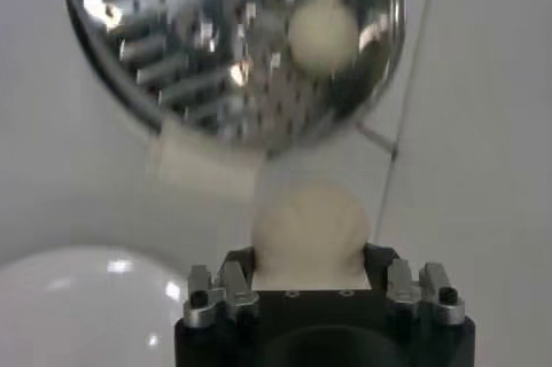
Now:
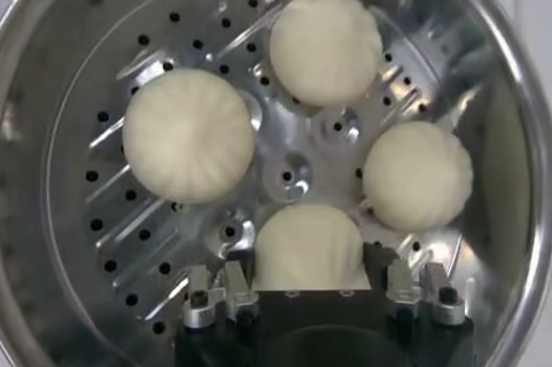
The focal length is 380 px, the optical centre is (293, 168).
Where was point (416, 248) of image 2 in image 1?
[313, 85]
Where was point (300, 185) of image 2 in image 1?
[246, 16]
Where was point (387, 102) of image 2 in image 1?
out of view
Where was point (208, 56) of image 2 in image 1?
out of view
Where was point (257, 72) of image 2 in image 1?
out of view
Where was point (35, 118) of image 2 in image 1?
out of view
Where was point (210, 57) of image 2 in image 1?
out of view
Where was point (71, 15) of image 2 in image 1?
out of view
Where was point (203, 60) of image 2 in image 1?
out of view
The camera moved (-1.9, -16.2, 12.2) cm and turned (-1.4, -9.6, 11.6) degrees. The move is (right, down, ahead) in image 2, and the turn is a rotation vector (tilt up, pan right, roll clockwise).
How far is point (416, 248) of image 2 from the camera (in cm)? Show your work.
Match in image 1: (313, 85)
Lens distortion: small
With the camera's turn undone = (313, 85) rotated by (1.4, 9.6, -11.6) degrees = (359, 65)
Disparity in y = 65 - 248 = -183 px
Pixels from centre = 65 - 168 = -103 px
Depth = (focal length * move down - pixels from centre * move ahead) / disparity = (380 * (-16.2) - (-103) * 12.2) / (-183) = (-6156 - (-1256.6)) / (-183) = -4899.4 / (-183) = 26.8 cm
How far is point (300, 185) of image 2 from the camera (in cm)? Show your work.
Match in image 1: (246, 16)
Lens distortion: small
With the camera's turn undone = (246, 16) rotated by (1.4, 9.6, -11.6) degrees = (279, 13)
Disparity in y = 13 - 185 = -172 px
Pixels from centre = 13 - 168 = -155 px
Depth = (focal length * move down - pixels from centre * move ahead) / disparity = (380 * (-16.2) - (-155) * 12.2) / (-172) = (-6156 - (-1891)) / (-172) = -4265 / (-172) = 24.8 cm
